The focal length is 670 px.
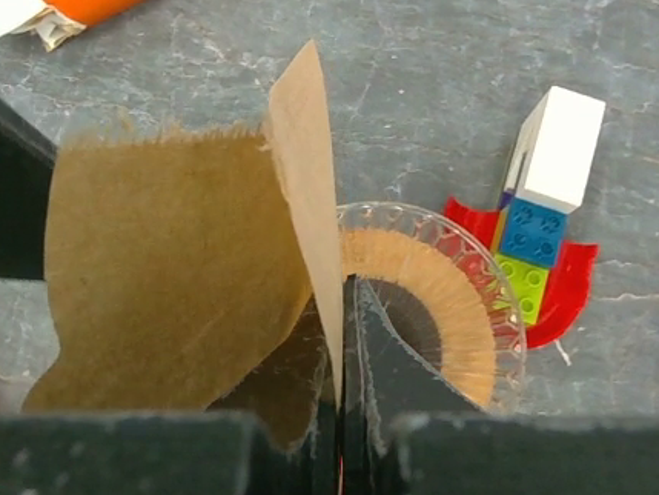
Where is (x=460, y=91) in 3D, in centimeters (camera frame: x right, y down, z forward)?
(8.9, -10.6, 44.6)

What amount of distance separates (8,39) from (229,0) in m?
0.150

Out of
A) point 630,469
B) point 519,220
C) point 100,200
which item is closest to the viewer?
point 630,469

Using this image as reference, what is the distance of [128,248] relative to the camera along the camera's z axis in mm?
109

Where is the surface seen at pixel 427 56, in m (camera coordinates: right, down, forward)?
(0.068, -0.132, 0.451)

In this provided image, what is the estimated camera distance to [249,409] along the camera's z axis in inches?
3.16

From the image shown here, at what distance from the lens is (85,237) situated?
0.357 feet

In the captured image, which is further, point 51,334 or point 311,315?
point 51,334

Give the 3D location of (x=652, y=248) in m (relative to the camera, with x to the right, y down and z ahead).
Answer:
(0.211, 0.000, 0.427)

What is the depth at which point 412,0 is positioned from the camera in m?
0.460

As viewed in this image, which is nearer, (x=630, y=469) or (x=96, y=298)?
(x=630, y=469)

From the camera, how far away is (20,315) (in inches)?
16.10

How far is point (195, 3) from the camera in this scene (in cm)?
45.5

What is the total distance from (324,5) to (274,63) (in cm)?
5.7

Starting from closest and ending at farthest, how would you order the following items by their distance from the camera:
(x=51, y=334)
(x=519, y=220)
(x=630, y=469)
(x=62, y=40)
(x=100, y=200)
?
(x=630, y=469) < (x=100, y=200) < (x=519, y=220) < (x=51, y=334) < (x=62, y=40)

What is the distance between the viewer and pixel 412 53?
451 millimetres

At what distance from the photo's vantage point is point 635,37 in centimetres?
45.9

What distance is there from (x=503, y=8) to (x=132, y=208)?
1.374 feet

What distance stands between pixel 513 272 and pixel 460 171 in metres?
0.094

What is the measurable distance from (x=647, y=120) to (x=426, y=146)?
15.6 cm

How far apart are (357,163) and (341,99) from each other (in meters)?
0.047

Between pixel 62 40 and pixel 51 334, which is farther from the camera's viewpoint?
pixel 62 40

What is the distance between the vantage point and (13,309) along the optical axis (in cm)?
40.9
